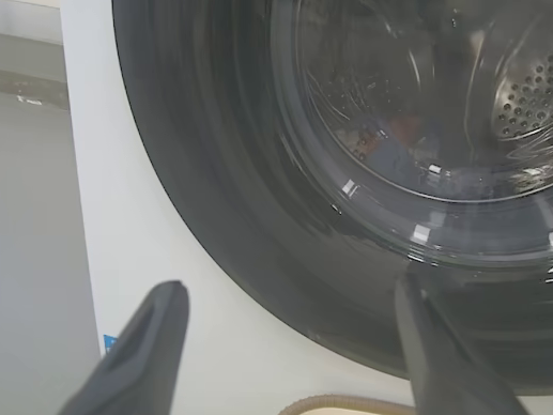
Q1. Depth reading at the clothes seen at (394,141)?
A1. 376 millimetres

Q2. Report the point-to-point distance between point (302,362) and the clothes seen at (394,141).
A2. 234 millimetres

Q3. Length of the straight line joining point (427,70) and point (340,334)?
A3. 213 millimetres

